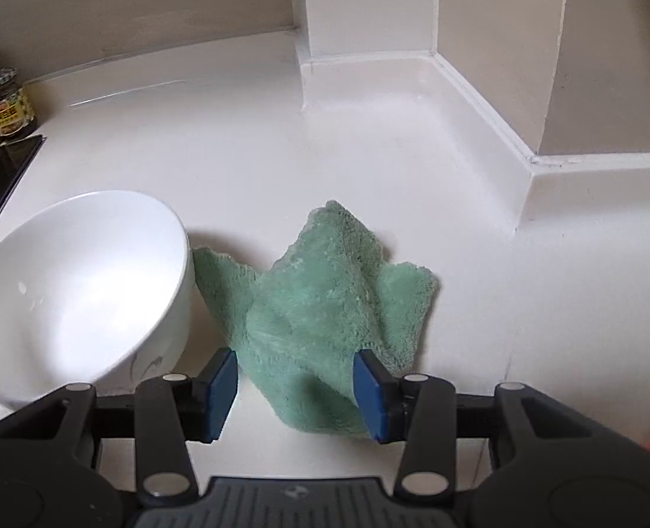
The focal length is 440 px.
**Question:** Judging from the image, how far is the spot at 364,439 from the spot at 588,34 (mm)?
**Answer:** 299

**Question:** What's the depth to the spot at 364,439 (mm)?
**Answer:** 228

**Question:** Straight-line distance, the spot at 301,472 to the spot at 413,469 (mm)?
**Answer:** 175

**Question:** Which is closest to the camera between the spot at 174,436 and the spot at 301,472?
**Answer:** spot at 174,436

